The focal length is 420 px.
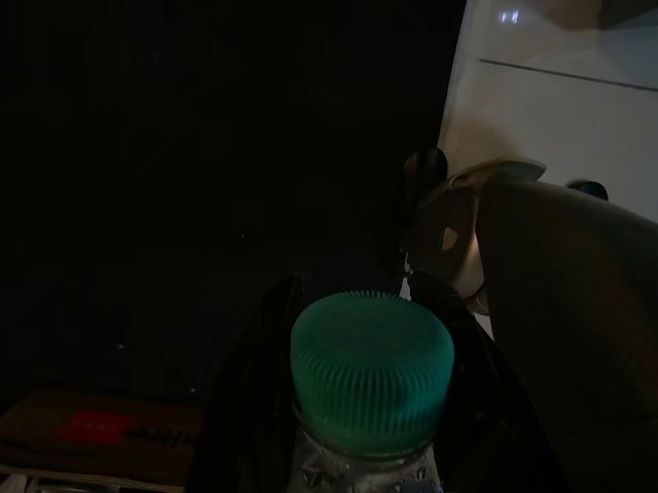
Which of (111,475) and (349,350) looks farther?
(111,475)

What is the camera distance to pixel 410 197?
2.047 ft

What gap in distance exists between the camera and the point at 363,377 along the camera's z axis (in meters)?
0.066

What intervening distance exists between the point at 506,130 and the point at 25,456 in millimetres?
835

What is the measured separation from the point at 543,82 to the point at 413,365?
661mm

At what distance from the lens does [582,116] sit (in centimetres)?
61.5

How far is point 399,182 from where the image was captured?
2.050 ft

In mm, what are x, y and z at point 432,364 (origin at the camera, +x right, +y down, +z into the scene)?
(16, 20, 69)

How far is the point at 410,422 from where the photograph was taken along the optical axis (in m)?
0.068

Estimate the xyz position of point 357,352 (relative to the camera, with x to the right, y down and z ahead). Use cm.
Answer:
(0.4, 1.8, 6.9)

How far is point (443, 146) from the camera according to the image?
621 millimetres

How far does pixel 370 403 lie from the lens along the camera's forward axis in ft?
0.216

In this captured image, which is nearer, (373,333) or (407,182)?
(373,333)

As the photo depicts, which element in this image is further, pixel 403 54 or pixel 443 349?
pixel 403 54

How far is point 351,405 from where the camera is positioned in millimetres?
67

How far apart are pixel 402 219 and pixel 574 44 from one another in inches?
13.40

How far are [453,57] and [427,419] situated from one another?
617 mm

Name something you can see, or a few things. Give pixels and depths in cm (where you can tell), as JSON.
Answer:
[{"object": "clear bottle", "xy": [361, 468]}, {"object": "green ribbed cap", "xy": [372, 365], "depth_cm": 6.7}]
